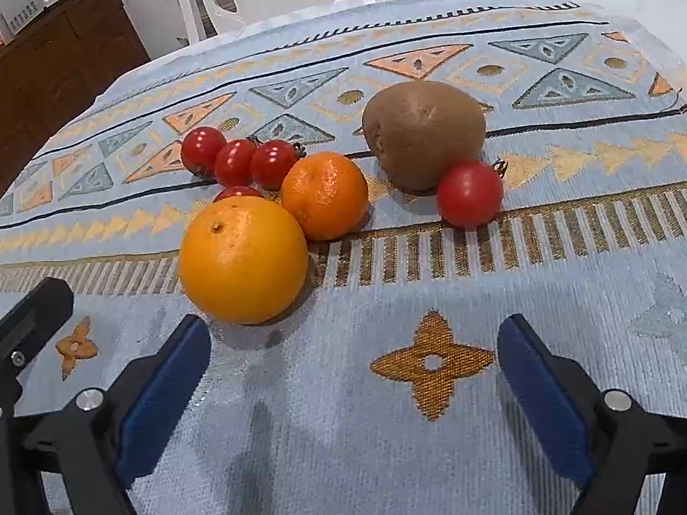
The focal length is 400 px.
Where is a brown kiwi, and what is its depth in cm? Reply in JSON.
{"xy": [420, 126], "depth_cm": 16.7}
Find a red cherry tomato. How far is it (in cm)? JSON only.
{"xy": [470, 190], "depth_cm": 16.0}
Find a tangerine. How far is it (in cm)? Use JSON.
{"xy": [324, 190], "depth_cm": 17.3}
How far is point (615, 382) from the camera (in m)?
0.107
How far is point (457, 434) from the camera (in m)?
0.115
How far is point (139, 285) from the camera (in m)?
0.204
